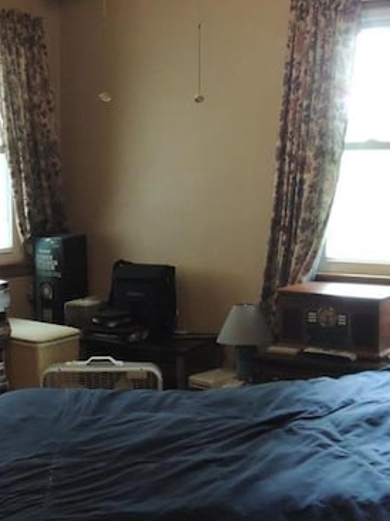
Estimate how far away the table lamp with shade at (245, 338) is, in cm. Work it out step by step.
Endpoints: (260, 307), (232, 367)
Physical size ≈ 31.1 cm
Apparent size = √((260 - 232)² + (367 - 307)²) = 66 px
Focal length ≈ 770 px
Distance from the camera = focal length · physical size / apparent size = 770 · 31.1 / 66 = 362.8 cm
